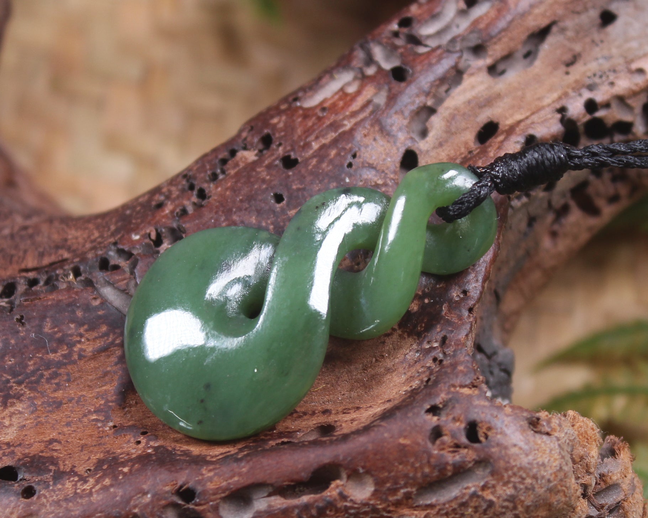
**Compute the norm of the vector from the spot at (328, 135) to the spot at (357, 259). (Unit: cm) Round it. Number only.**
2

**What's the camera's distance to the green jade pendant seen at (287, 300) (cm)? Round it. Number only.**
10

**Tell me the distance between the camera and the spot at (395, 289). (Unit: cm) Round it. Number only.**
10

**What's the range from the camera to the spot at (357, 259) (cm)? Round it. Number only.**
11

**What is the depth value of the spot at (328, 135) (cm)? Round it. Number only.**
12

